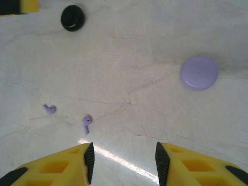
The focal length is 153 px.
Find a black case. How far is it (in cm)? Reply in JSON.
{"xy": [72, 17], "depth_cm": 28.6}
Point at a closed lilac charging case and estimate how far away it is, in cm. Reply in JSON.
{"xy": [199, 72], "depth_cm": 20.8}
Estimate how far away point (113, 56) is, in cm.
27.4
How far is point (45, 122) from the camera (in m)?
0.32
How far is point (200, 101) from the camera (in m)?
0.22
